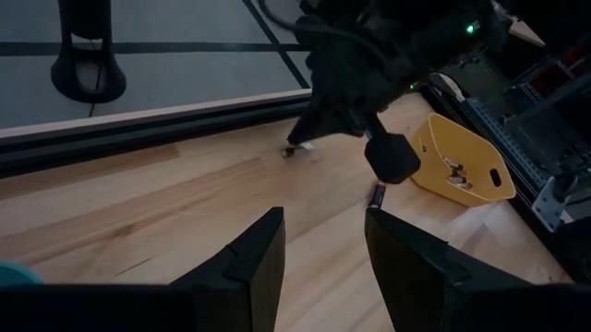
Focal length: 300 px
What depth does the camera see the yellow bin at? -> Around 47.7cm.
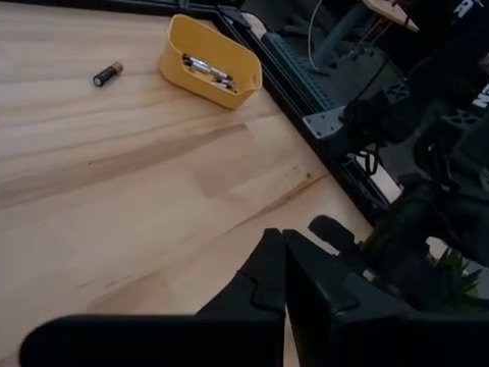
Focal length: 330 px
What depth does the camera see the copper-and-black battery located at x=114, y=69 at? -> Around 42.9cm.
